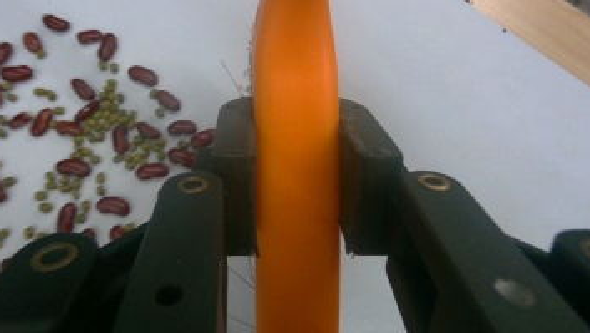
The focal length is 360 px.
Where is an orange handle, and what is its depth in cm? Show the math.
Position in the image: (295, 47)
Endpoints: (258, 132), (336, 132)
Size in pixels = 336 - 258 = 78 px
Real size ≈ 1.7 cm
Depth = focal length · real size / size in pixels = 360 · 1.7 / 78 = 7.8 cm
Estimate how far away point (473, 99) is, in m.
0.246
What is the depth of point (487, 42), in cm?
26.7
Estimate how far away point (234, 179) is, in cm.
7.3
